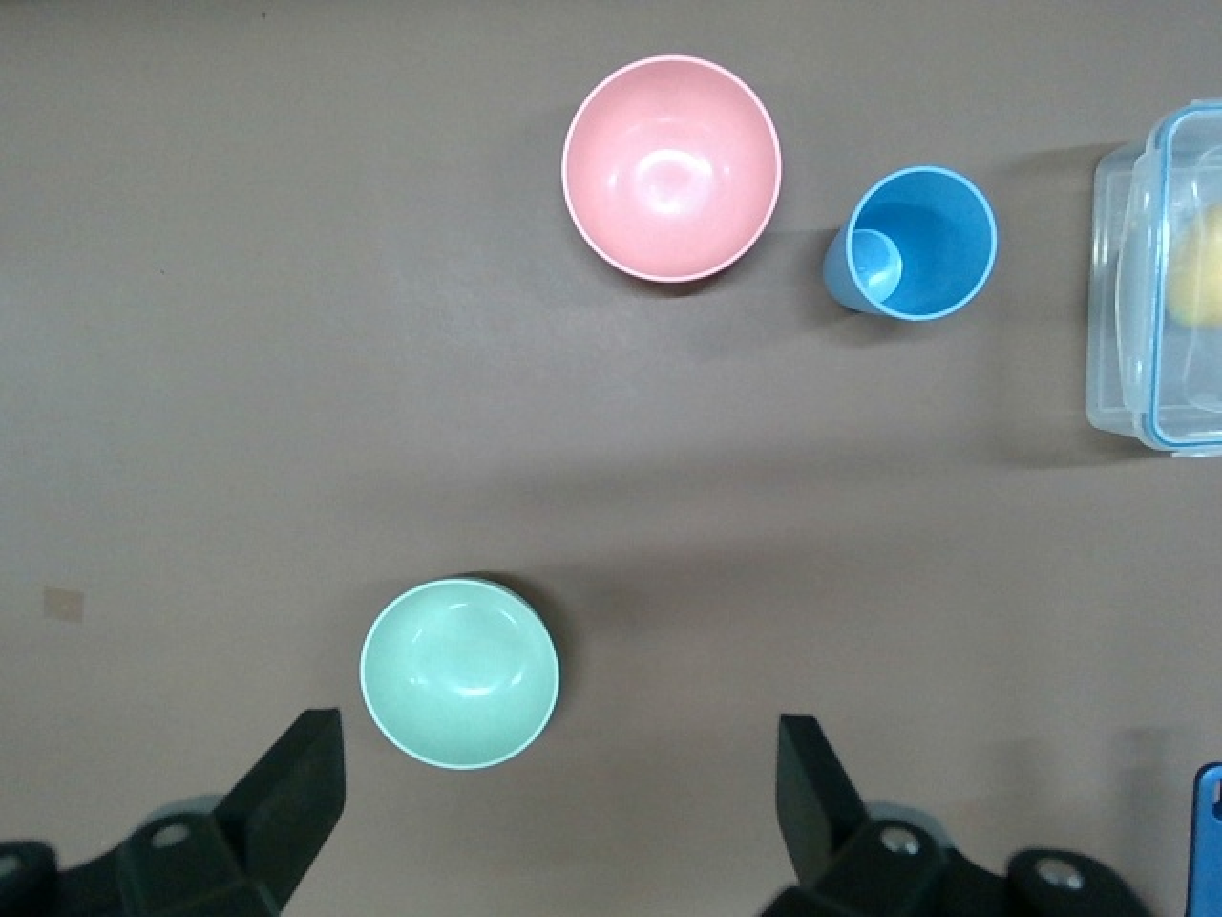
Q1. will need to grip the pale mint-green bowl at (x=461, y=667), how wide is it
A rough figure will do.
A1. 135mm.

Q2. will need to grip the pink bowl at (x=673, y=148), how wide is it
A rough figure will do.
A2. 134mm.

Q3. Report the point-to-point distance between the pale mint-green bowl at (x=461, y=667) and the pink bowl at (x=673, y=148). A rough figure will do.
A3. 393mm.

